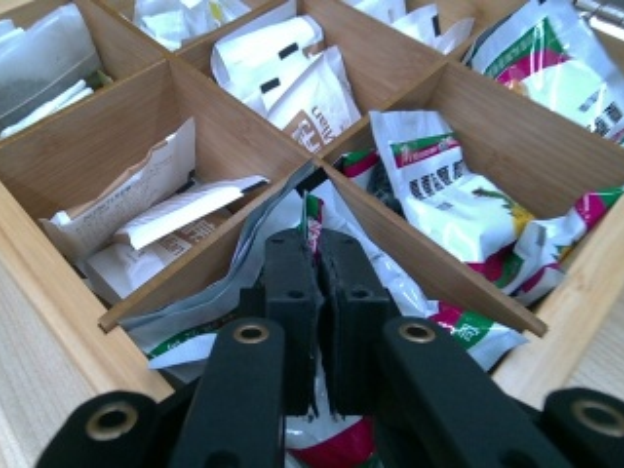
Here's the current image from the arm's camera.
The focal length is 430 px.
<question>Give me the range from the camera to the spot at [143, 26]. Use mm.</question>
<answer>roughly 175 mm</answer>
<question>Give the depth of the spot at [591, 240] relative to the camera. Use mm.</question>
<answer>roughly 117 mm</answer>
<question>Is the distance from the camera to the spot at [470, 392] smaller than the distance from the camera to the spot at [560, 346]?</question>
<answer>yes</answer>
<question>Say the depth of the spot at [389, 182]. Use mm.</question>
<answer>roughly 128 mm</answer>
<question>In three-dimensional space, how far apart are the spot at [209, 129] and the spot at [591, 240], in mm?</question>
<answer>roughly 122 mm</answer>
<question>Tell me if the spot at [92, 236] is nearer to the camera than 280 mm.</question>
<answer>yes</answer>
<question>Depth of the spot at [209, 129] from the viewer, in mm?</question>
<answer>roughly 151 mm</answer>
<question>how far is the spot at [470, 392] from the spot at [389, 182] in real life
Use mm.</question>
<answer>roughly 80 mm</answer>
